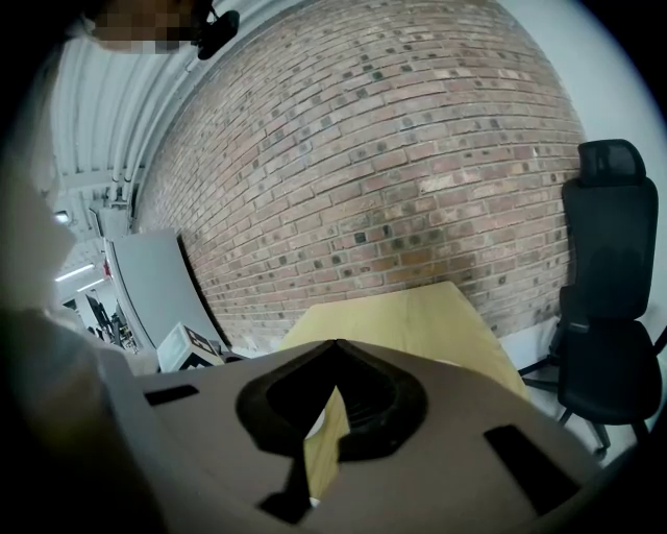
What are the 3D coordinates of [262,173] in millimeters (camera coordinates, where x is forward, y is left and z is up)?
(624, 331, 404)

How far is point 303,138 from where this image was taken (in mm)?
526

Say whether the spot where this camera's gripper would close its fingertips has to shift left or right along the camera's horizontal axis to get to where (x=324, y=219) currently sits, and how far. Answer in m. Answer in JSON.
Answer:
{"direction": "left", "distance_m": 0.033}

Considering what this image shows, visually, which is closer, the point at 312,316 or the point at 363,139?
the point at 363,139

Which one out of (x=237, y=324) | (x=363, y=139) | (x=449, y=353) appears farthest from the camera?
(x=237, y=324)

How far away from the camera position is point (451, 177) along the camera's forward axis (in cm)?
42.3

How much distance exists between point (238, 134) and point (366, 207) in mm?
766

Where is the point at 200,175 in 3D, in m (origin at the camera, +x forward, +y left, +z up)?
(0.750, 0.865, 0.557)

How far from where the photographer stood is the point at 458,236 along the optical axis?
47.3cm

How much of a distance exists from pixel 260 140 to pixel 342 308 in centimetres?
84.0

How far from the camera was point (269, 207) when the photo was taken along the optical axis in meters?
0.66

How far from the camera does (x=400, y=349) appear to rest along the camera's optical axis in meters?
0.32

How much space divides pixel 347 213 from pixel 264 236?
42.1 cm

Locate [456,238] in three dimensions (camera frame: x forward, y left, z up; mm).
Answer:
(476, -439, 85)

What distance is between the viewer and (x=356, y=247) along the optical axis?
1.974ft

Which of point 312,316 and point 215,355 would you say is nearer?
point 215,355

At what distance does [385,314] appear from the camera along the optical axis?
47.8 cm

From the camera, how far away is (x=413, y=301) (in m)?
0.49

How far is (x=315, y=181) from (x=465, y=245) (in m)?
0.61

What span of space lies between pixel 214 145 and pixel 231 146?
0.611 ft

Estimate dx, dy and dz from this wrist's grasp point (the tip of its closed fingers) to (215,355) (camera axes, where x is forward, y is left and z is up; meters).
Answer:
(0.065, 0.163, -0.080)

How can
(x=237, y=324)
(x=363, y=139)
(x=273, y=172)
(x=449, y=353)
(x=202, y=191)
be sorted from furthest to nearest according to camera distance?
(x=237, y=324), (x=202, y=191), (x=273, y=172), (x=363, y=139), (x=449, y=353)

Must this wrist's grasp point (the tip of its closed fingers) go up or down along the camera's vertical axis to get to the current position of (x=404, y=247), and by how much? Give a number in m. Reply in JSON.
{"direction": "up", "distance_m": 0.106}

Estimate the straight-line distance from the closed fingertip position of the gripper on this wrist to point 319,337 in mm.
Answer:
413

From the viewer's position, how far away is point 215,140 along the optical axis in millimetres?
645

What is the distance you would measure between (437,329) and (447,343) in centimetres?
5.5

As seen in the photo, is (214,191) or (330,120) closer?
(330,120)
